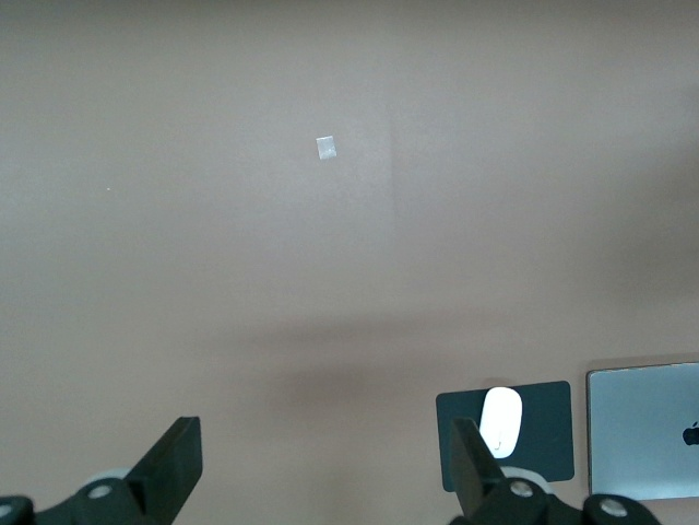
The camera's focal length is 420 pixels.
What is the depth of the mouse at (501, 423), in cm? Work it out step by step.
Physical size ≈ 6.1 cm
Opposite edges: (480, 418), (519, 427)
Apparent size = √((519 - 480)² + (427 - 418)²) = 40 px
Depth = focal length · physical size / apparent size = 420 · 6.1 / 40 = 64.0 cm
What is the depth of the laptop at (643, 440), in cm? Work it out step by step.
Physical size ≈ 21.4 cm
Opposite edges: (642, 367), (645, 499)
Apparent size = √((645 - 642)² + (499 - 367)²) = 132 px
Depth = focal length · physical size / apparent size = 420 · 21.4 / 132 = 68.1 cm
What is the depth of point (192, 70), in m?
0.593
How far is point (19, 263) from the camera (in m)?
0.626
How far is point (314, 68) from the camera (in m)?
0.592
